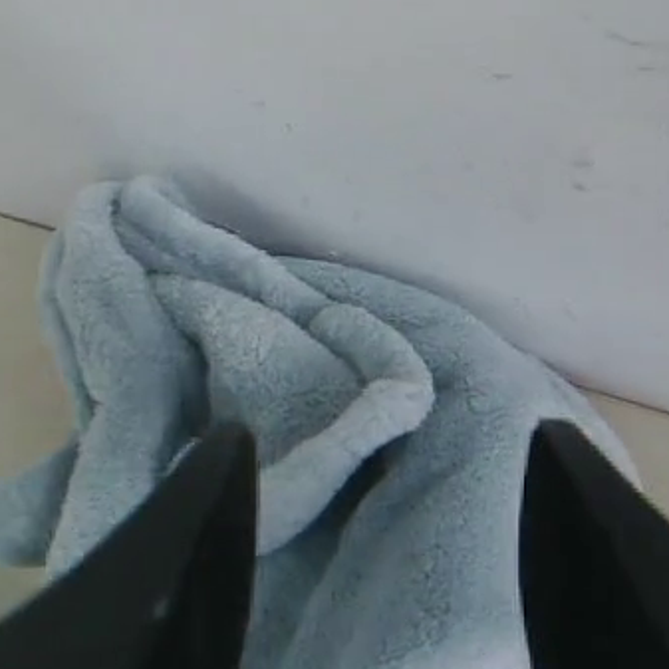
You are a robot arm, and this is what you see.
**How much reach is still needed along the approach axis to get level with the towel at column 344, row 360?**
about 16.1 centimetres

**Does reaching the towel at column 344, row 360 mean moving the hand left or right?**
left

